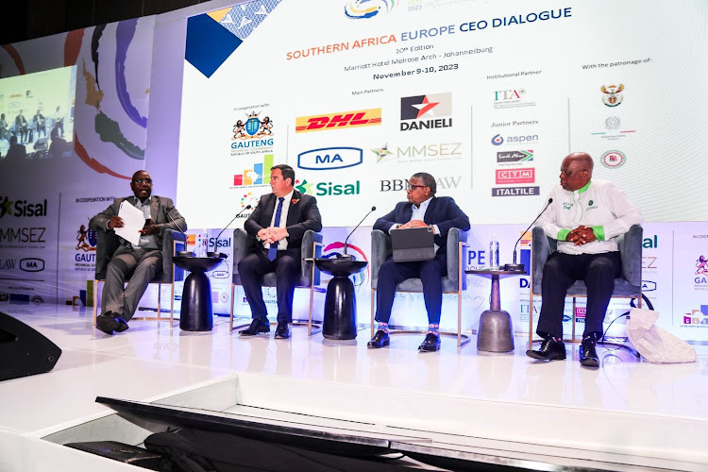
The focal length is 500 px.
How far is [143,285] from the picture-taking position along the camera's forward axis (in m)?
3.54

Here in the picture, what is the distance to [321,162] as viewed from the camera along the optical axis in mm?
4516

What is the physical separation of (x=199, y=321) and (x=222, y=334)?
0.69 ft

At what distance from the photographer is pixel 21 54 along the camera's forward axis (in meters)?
6.48

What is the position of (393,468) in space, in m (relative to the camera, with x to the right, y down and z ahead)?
(0.08, 0.50, 1.07)

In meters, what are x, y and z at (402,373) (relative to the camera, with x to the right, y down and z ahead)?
(0.22, 0.61, 2.22)

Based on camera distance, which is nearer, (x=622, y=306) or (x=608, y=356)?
(x=608, y=356)

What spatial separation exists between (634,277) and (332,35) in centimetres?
322

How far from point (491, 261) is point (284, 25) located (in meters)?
2.91

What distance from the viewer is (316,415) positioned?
1.85 m

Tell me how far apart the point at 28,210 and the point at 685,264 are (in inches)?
271

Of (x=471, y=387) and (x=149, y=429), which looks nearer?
(x=149, y=429)

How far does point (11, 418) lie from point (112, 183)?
464 cm

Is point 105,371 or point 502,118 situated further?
point 502,118

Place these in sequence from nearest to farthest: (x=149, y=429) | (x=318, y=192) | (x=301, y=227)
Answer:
(x=149, y=429) → (x=301, y=227) → (x=318, y=192)

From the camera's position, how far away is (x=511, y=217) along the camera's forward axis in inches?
153

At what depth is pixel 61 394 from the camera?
1.68 m

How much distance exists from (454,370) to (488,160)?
6.98ft

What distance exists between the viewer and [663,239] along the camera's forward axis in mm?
3541

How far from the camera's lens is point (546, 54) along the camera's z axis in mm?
3824

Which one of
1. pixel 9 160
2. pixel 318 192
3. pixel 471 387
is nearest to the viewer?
pixel 471 387

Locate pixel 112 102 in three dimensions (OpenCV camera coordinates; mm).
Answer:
(-2714, -1503, 5629)

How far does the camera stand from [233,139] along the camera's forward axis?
488 centimetres
